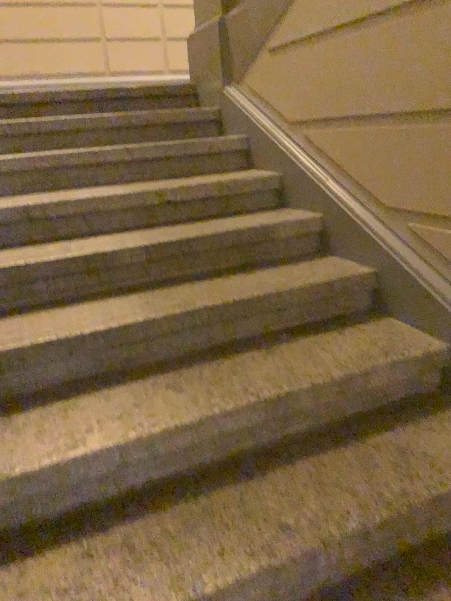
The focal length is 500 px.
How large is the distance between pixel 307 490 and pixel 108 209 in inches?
53.0

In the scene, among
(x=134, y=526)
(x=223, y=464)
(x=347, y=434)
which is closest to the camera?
(x=134, y=526)

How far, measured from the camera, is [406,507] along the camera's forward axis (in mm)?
1119

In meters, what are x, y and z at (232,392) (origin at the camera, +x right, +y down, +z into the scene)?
(0.02, 0.26, 1.32)

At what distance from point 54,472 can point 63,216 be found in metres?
1.08

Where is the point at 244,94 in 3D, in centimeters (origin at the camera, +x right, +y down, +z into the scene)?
(10, -99, 247)

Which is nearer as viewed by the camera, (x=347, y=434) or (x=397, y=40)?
(x=347, y=434)

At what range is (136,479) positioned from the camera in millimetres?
1138

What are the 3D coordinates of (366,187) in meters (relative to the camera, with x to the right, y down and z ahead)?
(0.50, -0.37, 1.76)

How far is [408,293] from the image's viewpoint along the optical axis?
5.27 ft

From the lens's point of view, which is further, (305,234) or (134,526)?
(305,234)

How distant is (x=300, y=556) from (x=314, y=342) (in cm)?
64

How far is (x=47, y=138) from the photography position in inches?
95.0

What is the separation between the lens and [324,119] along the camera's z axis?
1.92m

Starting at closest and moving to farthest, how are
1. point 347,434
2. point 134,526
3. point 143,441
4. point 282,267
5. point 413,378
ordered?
point 134,526
point 143,441
point 347,434
point 413,378
point 282,267

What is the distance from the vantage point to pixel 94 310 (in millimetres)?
1470

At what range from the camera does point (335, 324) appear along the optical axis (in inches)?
65.7

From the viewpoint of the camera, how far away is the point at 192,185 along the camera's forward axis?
214 cm

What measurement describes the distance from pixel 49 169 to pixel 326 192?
119 centimetres

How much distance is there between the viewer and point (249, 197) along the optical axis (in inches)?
88.3

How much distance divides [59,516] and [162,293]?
69 cm

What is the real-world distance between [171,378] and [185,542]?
18.4 inches

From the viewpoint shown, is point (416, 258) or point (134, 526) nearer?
point (134, 526)
